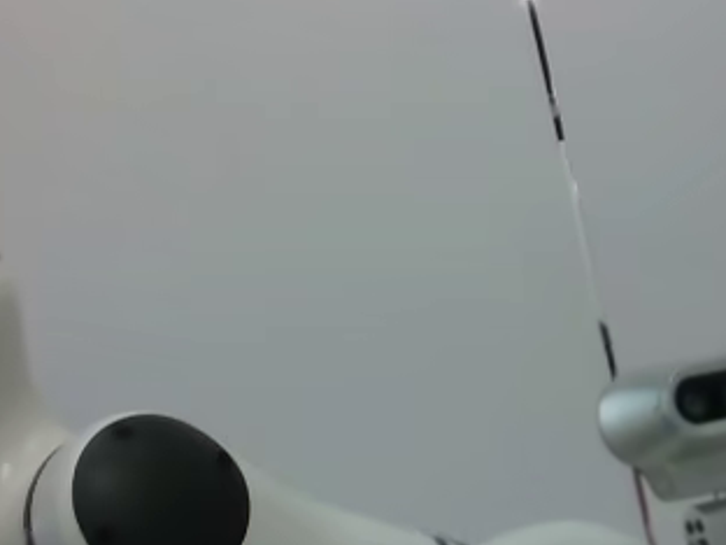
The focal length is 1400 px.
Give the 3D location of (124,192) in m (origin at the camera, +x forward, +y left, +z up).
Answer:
(0.883, 0.144, 0.048)

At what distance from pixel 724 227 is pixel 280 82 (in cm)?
28.5

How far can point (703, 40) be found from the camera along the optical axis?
0.852m

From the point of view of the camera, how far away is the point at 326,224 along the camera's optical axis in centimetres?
86.6

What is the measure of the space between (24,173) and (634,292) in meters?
0.377

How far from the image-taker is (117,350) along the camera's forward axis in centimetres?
87.0

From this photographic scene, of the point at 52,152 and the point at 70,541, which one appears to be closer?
the point at 70,541

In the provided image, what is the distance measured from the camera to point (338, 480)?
843 mm

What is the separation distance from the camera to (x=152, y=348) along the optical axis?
0.868 meters

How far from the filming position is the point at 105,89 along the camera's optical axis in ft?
2.933

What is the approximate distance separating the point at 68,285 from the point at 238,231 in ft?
0.351

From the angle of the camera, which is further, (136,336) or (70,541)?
(136,336)

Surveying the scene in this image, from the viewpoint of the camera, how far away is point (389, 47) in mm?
877

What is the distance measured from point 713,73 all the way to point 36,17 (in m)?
0.416

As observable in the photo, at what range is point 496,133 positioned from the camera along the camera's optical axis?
2.825 ft

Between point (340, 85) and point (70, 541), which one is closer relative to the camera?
point (70, 541)

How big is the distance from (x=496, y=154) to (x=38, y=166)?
0.279m

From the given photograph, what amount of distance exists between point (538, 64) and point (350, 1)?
0.402ft

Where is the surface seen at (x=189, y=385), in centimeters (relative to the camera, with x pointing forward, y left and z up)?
(86.2, 10.4, -6.8)

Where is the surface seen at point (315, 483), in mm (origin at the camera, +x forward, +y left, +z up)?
(845, 29, -126)

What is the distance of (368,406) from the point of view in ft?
2.779
